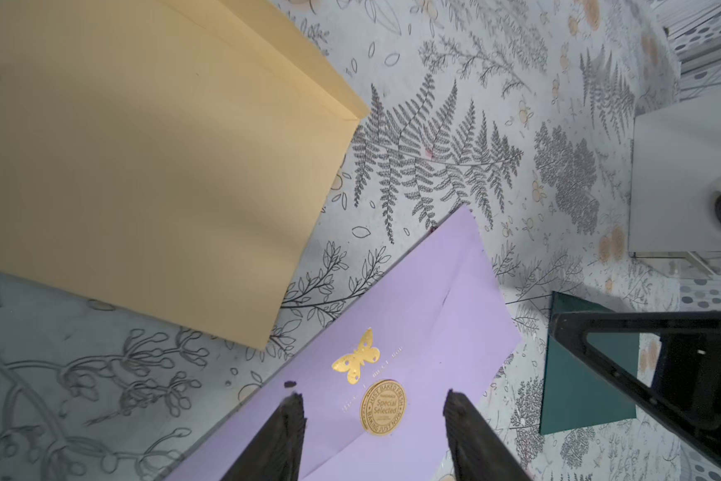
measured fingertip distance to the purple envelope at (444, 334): 90 mm
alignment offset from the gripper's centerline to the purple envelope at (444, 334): 45 mm right, then 35 mm down
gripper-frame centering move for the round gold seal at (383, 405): 7 mm right, then 48 mm down
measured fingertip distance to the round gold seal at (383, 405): 60 mm
